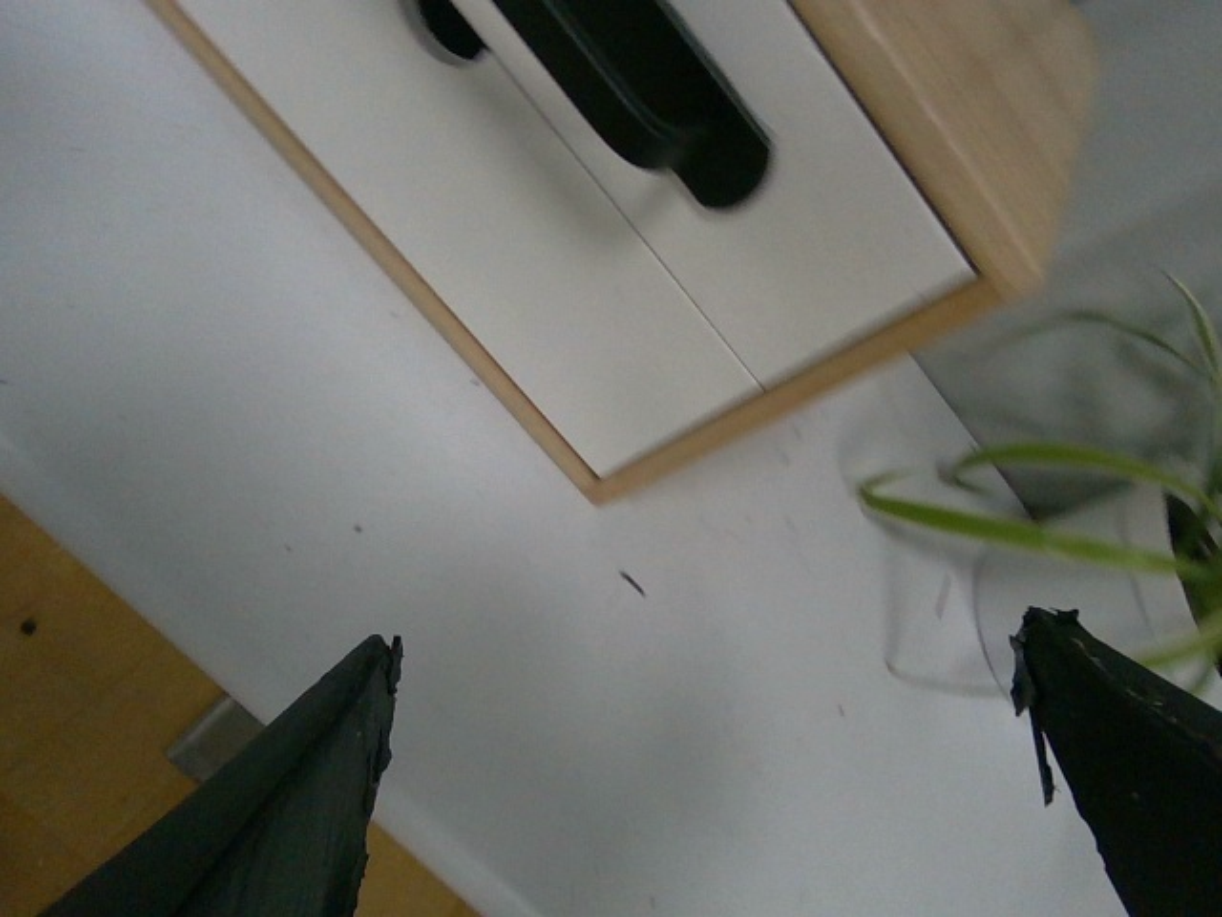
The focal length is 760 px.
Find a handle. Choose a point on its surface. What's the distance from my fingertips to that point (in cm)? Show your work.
Where the fingertips would meet: pixel (671, 638), depth ≈ 10.0 cm
Handle: pixel (625, 58), depth ≈ 19.9 cm
Forward = object depth − fingertip depth = 19.9 − 10.0 = 9.9 cm
Right of the fingertips ≈ -0.4 cm
Down from the fingertips ≈ -13.0 cm
Total distance = √(forward² + right² + down²) = √(9.9² + (-0.4)² + (-13.0)²) = 16.3 cm
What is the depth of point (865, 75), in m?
0.191
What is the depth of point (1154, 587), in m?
0.432
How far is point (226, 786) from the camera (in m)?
0.073
